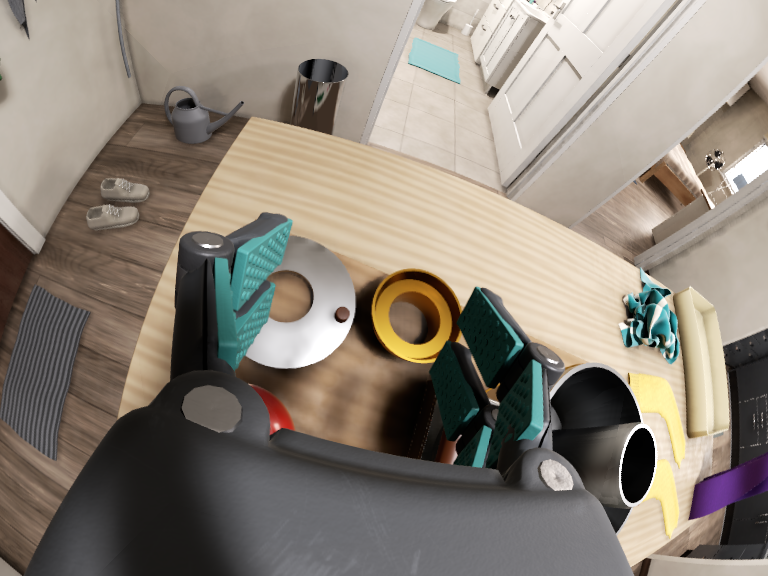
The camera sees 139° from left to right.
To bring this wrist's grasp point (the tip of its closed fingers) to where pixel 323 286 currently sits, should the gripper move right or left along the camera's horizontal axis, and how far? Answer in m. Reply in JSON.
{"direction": "left", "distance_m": 0.063}

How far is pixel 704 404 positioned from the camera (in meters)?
0.485

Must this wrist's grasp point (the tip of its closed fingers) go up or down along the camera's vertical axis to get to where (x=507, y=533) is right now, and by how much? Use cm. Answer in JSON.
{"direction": "down", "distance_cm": 1.9}

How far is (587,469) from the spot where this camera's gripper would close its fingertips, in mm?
175

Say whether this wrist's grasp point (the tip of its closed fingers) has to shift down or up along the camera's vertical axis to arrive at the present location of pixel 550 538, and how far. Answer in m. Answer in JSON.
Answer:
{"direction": "down", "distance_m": 0.022}

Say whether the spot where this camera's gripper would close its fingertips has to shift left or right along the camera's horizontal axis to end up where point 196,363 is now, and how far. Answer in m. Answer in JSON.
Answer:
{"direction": "left", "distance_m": 0.025}

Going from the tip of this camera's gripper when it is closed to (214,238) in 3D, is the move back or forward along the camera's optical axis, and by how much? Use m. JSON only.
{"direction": "back", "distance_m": 0.051}

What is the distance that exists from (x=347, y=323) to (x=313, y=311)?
0.041 meters

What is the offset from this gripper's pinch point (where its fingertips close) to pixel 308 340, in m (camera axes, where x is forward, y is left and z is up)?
(0.205, 0.075, -0.045)

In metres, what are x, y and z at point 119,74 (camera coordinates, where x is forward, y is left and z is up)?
(0.955, 1.366, 1.103)

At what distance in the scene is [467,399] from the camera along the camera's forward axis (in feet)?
0.365

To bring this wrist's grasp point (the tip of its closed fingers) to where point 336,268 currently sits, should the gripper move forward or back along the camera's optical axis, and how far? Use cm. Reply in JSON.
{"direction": "forward", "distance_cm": 24.8}

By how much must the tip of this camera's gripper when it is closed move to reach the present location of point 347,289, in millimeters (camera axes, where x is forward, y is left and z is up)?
(243, 36, 10)

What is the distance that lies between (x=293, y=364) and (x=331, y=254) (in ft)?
0.462

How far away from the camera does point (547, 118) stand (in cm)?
135.8

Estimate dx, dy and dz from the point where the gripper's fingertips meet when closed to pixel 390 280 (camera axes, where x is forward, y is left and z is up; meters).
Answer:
(0.223, -0.014, 0.020)

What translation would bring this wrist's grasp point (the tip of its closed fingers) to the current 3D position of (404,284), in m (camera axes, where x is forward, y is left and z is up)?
(0.237, -0.031, 0.016)

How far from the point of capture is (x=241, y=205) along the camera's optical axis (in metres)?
0.393

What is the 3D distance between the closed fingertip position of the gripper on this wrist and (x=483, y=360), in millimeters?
49

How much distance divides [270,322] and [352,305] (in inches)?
3.79
